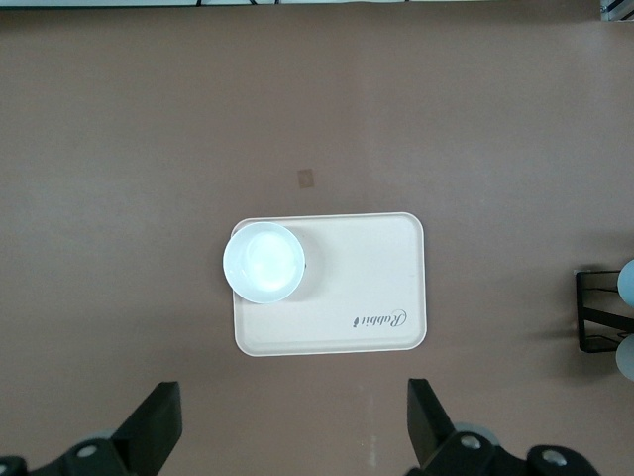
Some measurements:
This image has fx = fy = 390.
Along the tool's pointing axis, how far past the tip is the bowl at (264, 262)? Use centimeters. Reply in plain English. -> Projected onto the approach axis, the distance from the fingertips to the bowl comes to 43.4 cm.
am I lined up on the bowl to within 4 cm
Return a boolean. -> false
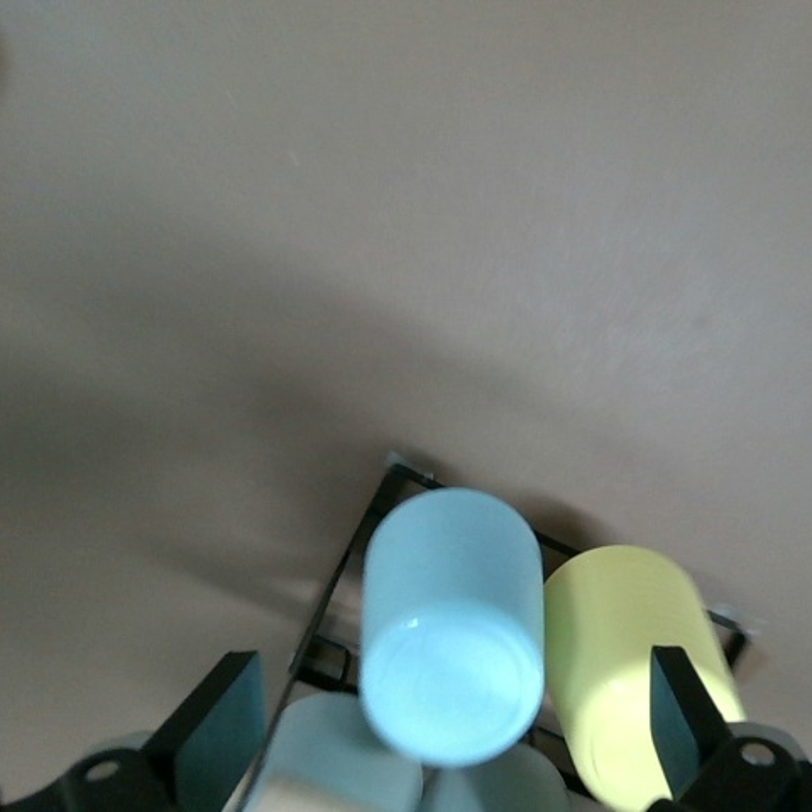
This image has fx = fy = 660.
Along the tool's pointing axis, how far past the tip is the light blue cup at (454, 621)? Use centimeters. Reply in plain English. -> Projected onto the approach axis, the distance from the fingertips to the light blue cup at (454, 621) comes to 4.9 cm.
